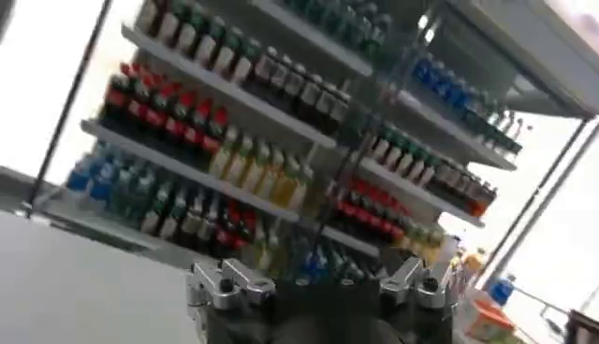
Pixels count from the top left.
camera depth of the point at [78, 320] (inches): 13.7
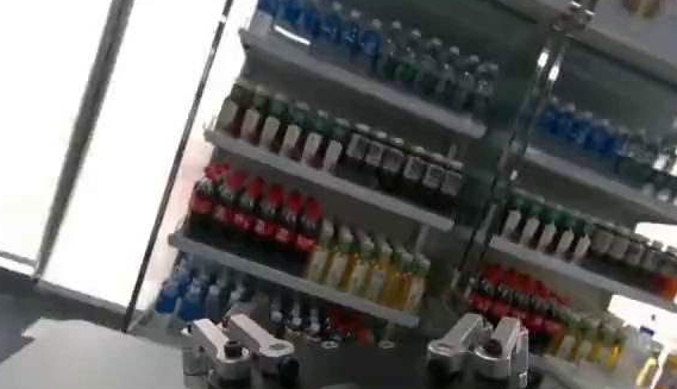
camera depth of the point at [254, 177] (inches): 58.6
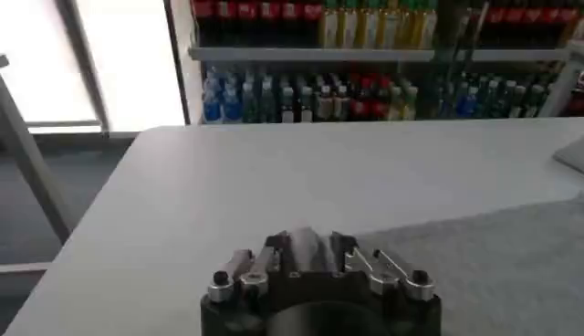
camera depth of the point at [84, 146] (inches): 64.2
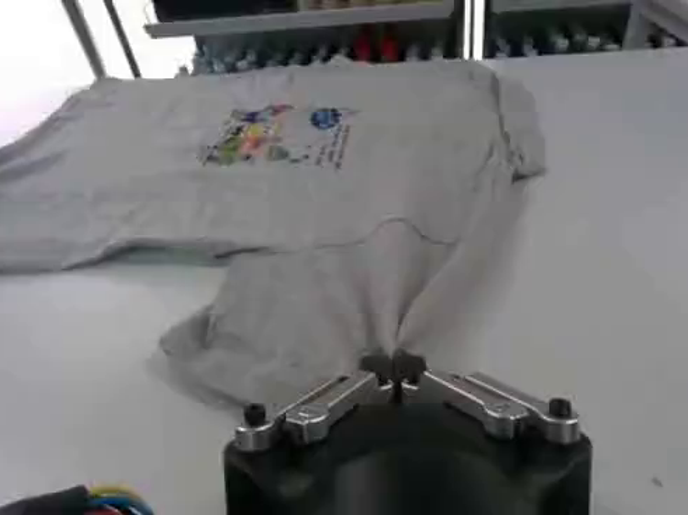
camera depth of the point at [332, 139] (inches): 18.6
